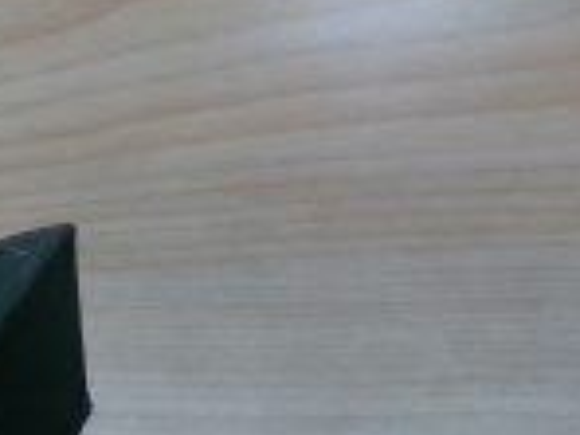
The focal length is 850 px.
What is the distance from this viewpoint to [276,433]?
13.6cm

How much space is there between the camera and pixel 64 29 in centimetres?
19.2

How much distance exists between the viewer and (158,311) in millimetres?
150

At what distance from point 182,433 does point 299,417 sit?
1.9 cm

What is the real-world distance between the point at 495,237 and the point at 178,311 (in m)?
0.059

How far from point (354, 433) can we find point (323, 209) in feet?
0.143

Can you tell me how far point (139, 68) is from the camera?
0.184 metres

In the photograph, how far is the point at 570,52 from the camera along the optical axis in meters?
0.179

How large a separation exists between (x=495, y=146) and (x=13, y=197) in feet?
0.309

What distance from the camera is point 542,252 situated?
0.152 m

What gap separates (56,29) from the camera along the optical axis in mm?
192

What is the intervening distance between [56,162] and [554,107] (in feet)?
0.328

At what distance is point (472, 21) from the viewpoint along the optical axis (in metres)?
0.186

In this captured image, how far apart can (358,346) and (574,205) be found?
49 millimetres

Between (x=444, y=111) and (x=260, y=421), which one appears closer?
(x=260, y=421)

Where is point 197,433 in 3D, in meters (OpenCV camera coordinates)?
(-0.015, 0.035, 0.137)

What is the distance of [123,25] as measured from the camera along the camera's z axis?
19.2 cm

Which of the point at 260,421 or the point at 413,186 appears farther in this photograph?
the point at 413,186

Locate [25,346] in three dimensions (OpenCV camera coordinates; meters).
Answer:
(-0.025, 0.012, 0.082)

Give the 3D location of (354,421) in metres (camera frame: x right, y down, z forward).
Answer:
(0.010, 0.033, 0.136)
